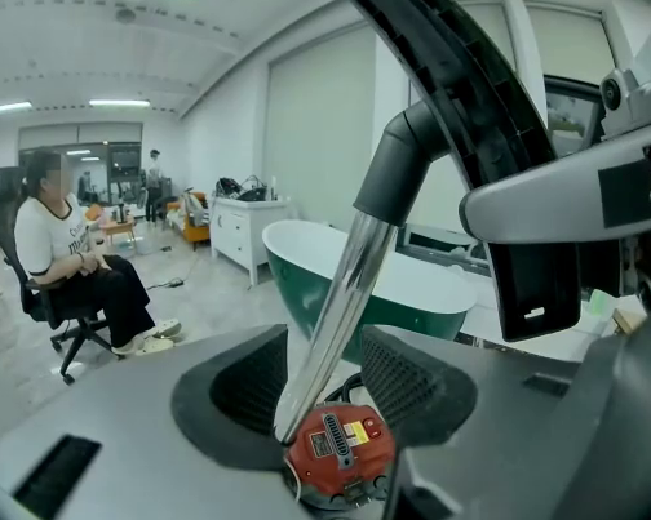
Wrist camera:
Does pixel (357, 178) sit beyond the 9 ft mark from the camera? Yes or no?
no
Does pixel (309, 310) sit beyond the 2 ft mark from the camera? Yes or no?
yes
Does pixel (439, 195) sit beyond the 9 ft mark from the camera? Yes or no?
no
